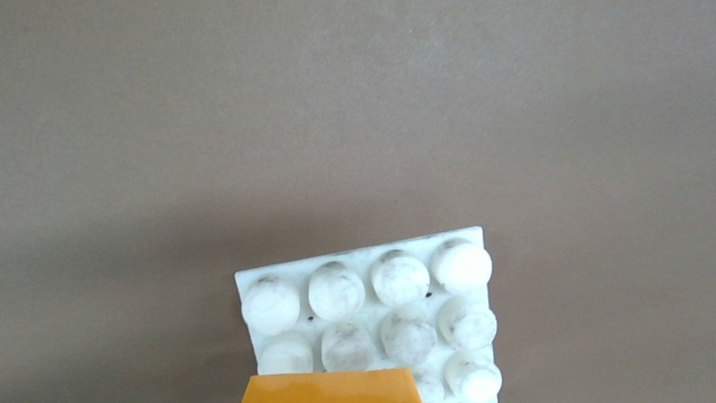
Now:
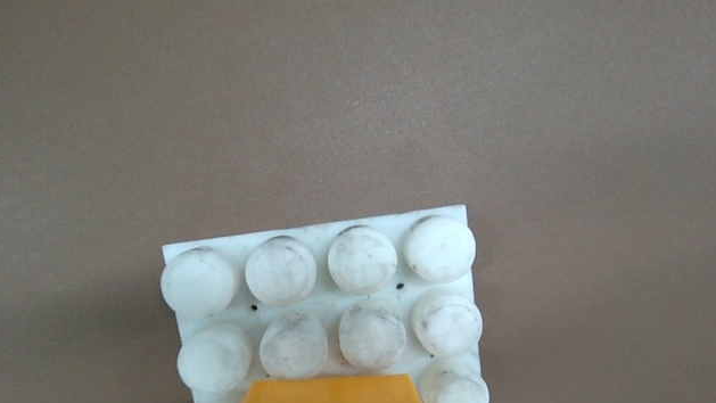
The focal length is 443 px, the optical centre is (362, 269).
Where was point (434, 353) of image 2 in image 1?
[458, 349]
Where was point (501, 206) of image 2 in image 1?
[510, 224]
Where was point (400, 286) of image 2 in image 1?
[428, 294]
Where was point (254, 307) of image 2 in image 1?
[311, 318]
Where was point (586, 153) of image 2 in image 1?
[583, 176]
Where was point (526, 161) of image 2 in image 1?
[532, 185]
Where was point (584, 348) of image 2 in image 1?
[577, 337]
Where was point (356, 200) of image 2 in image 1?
[389, 225]
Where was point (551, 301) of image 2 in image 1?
[551, 300]
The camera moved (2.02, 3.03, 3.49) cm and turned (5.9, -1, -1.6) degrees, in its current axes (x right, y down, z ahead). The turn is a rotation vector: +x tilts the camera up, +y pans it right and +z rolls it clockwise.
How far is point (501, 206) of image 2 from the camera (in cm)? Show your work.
In image 1: (510, 224)
Lens distortion: small
Corrected for the turn = (510, 224) rotated by (-5.9, 1, 1.6) degrees = (519, 274)
Parallax in y = 274 − 206 = 68 px
Pixels from centre = 274 − 269 = 5 px
Depth = (focal length × move down − pixels from centre × move ahead) / parallax = (443 × 3.03 − 5 × 3.49) / 68 = (1342.29 − 17.45) / 68 = 1324.84 / 68 = 19.5 cm
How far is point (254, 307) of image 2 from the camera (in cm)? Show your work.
In image 1: (311, 318)
Lens distortion: small
Corrected for the turn = (311, 318) rotated by (-5.9, 1, 1.6) degrees = (316, 363)
Parallax in x = 316 − 254 = 62 px
Pixels from centre = 316 − 362 = -46 px
Depth = (focal length × move right − pixels from centre × move ahead) / parallax = (443 × 2.02 − (-46) × 3.49) / 62 = (894.86 − (-160.54)) / 62 = 1055.4 / 62 = 17.0 cm
